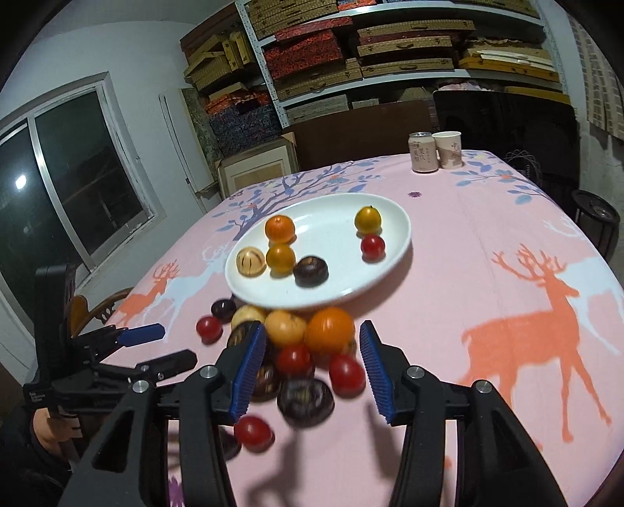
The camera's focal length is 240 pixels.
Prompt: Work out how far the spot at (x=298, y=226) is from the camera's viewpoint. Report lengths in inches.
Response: roughly 16.1 inches

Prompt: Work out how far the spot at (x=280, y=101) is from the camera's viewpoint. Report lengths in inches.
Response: roughly 49.3 inches

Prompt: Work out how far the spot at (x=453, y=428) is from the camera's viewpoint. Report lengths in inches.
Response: roughly 4.8 inches

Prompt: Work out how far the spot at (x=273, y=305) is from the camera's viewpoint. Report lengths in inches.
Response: roughly 9.1 inches

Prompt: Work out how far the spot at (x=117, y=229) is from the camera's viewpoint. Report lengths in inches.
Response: roughly 43.1 inches

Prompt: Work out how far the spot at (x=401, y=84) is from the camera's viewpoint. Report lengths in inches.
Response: roughly 40.7 inches

